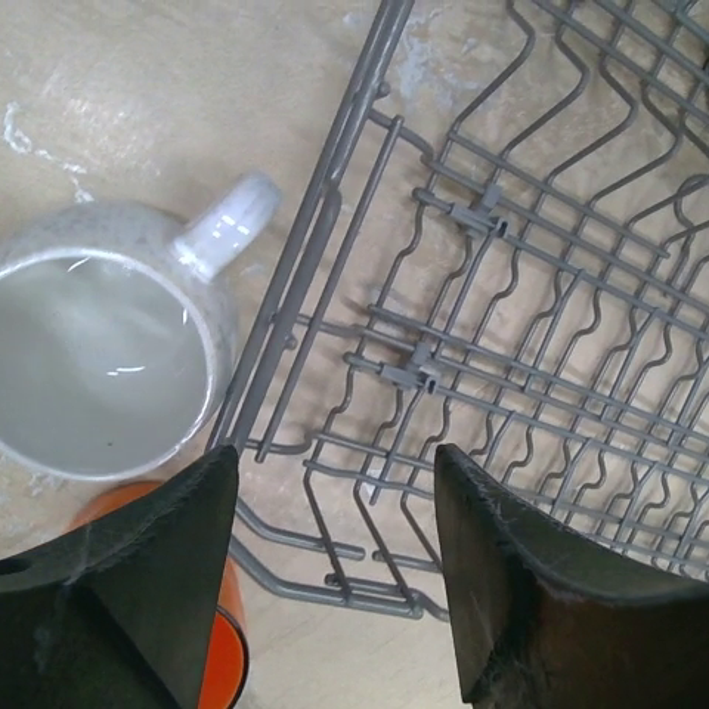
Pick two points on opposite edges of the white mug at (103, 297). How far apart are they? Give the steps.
Physical size ≈ 9.6 cm
Endpoints: (55, 472), (130, 202)
Apparent size = √((130 - 55)² + (472 - 202)²) = 280 px
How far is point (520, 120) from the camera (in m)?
0.28
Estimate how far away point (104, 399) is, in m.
0.24
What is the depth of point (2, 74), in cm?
21.8
